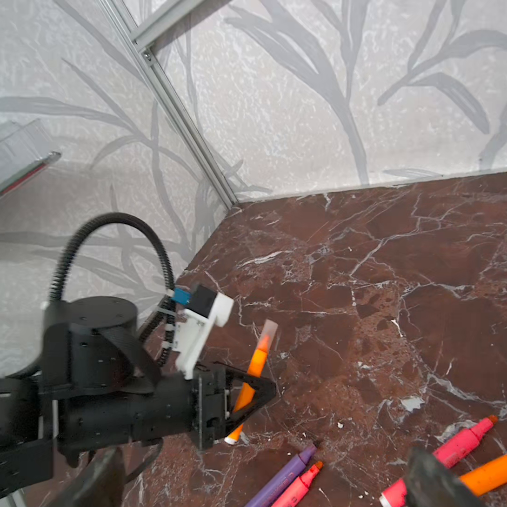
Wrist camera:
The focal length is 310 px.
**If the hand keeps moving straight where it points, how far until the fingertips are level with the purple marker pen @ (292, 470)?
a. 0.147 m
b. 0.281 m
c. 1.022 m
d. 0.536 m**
a

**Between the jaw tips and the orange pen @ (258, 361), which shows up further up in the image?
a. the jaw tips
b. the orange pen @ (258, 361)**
b

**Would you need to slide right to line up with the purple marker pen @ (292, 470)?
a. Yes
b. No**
a

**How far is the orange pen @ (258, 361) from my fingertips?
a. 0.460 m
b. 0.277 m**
b

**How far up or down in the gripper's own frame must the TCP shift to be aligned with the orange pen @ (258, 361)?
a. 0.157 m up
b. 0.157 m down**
b

